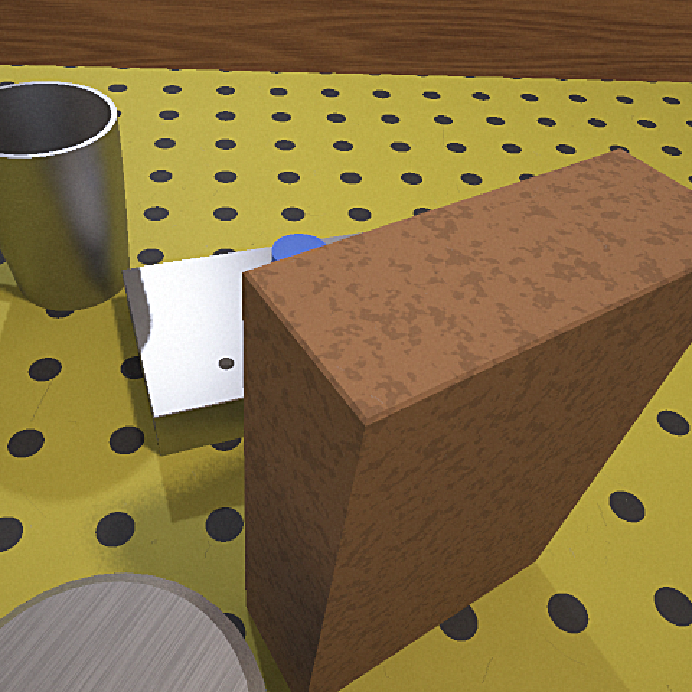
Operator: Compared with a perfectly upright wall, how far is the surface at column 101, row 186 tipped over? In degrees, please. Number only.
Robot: 3
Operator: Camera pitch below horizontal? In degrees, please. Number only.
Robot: 46
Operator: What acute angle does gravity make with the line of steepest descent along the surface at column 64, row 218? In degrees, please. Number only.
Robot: 4
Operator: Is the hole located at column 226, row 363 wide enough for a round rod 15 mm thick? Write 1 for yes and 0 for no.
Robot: 0
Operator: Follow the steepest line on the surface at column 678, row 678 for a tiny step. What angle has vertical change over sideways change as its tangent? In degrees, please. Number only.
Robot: 0
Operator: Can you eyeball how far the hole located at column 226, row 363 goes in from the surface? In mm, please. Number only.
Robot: 5
